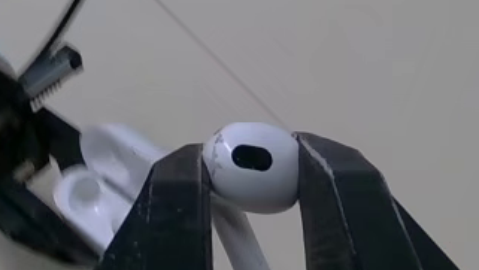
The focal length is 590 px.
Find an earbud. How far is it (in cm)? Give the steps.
Position in the image: (249, 157)
Endpoints: (250, 123), (250, 211)
Apparent span = 211 - 123 = 88 px
Real span ≈ 1.5 cm
Depth = focal length · real span / apparent span = 590 · 1.5 / 88 = 10.1 cm
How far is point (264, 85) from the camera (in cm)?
46.4
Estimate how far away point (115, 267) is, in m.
0.068
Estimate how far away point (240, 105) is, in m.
0.447
